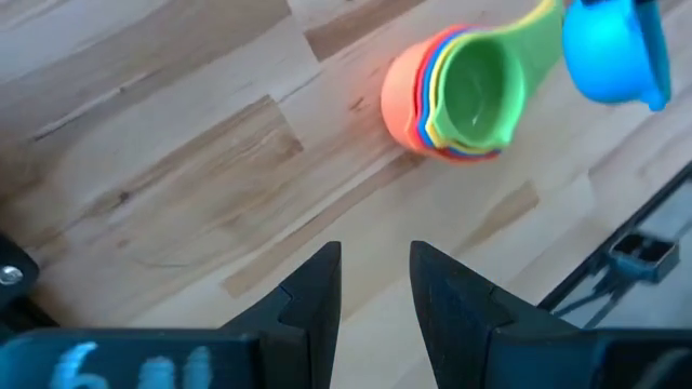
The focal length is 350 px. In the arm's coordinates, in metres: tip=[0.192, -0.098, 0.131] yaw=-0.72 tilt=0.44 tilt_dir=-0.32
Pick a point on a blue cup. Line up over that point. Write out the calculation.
Blue cup: pixel (613, 39)
Where the gripper would land: (278, 191)
Error right in the picture ~ 0.111 m
Error up in the picture ~ 0.076 m
Picture right, in the arm's axes = (cos(yaw), sin(yaw)) = (cos(-0.72), sin(-0.72)) = (0.752, -0.659)
Picture up, in the arm's axes = (-sin(yaw), cos(yaw)) = (0.659, 0.752)
Move = error right * picture right + error up * picture up = 0.111 * (0.752, -0.659) + 0.076 * (0.659, 0.752) = (0.134, -0.016) m
Goal = tip + move = (0.192, -0.098) + (0.134, -0.016) = (0.326, -0.114) m
Distance to move = sqrt(0.134**2 + (-0.016)**2) = 0.135 m
Lined up already (within 0.02 m)? 0.135 >= 0.02, so no
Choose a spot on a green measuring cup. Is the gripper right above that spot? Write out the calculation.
Green measuring cup: pixel (498, 65)
Where the gripper would land: (278, 191)
Error right in the picture ~ 0.130 m
Error up in the picture ~ 0.081 m
Picture right, in the arm's axes = (cos(yaw), sin(yaw)) = (cos(-0.72), sin(-0.72)) = (0.752, -0.659)
Picture up, in the arm's axes = (-sin(yaw), cos(yaw)) = (0.659, 0.752)
Move = error right * picture right + error up * picture up = 0.130 * (0.752, -0.659) + 0.081 * (0.659, 0.752) = (0.151, -0.025) m
Goal = tip + move = (0.192, -0.098) + (0.151, -0.025) = (0.343, -0.123) m
Distance to move = sqrt(0.151**2 + (-0.025)**2) = 0.153 m
Lined up (within 0.02 m)? 0.153 >= 0.02, so no
